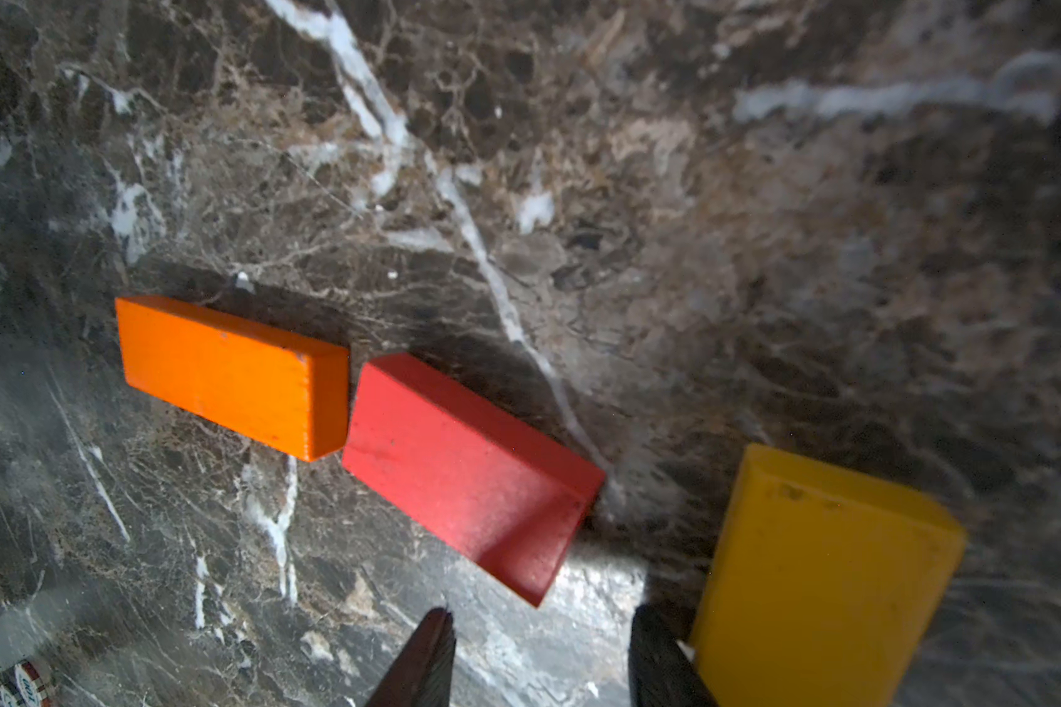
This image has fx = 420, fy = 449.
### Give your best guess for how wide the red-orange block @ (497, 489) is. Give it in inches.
1.3 inches

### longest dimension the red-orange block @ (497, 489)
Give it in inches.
2.4 inches

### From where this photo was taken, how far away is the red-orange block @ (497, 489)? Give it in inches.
3.6 inches

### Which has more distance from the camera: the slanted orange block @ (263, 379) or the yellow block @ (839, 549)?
the slanted orange block

